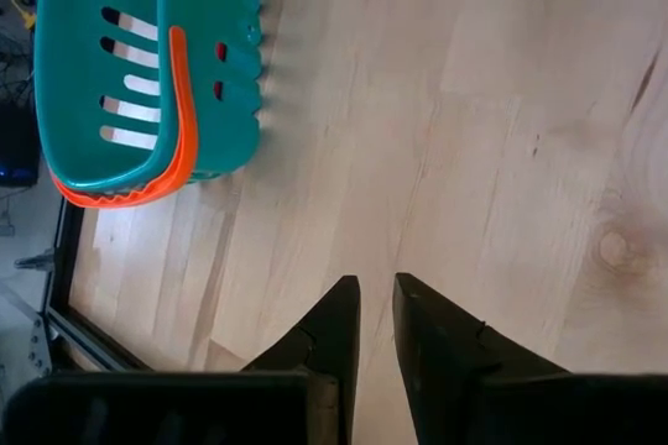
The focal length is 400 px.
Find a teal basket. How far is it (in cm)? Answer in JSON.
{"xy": [83, 73], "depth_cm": 32.4}
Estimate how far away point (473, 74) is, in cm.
22.6
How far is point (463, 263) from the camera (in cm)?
22.5
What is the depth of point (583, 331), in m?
0.193
